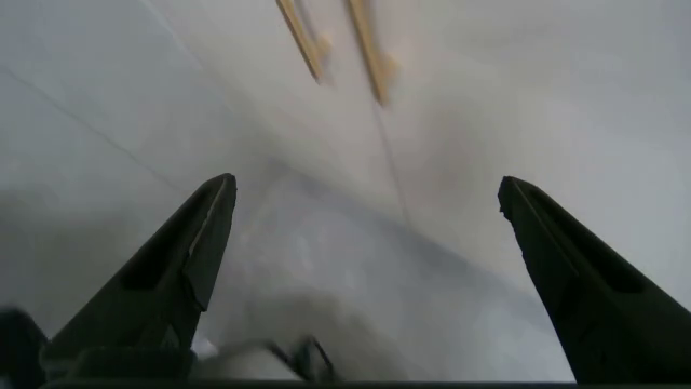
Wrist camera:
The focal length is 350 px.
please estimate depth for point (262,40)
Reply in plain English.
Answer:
Close to 0.455m.
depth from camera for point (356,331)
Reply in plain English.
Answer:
Approximately 0.803m.
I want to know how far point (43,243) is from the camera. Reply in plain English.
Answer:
0.638m or so.
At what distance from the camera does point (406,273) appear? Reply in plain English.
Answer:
Maybe 0.829m.
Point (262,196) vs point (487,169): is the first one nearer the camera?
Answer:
Nope
